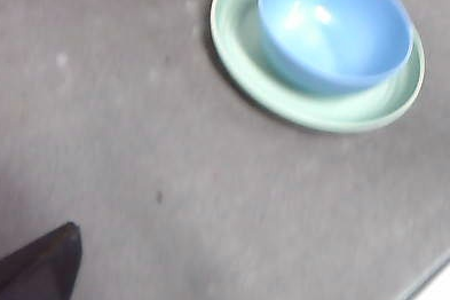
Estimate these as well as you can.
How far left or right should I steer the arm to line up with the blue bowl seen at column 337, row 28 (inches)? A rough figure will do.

2 right

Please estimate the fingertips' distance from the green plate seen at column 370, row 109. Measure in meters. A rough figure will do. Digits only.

0.35

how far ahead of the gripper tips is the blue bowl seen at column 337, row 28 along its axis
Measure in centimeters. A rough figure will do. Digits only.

39

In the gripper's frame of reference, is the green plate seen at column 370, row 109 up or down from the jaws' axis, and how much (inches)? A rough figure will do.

4 down

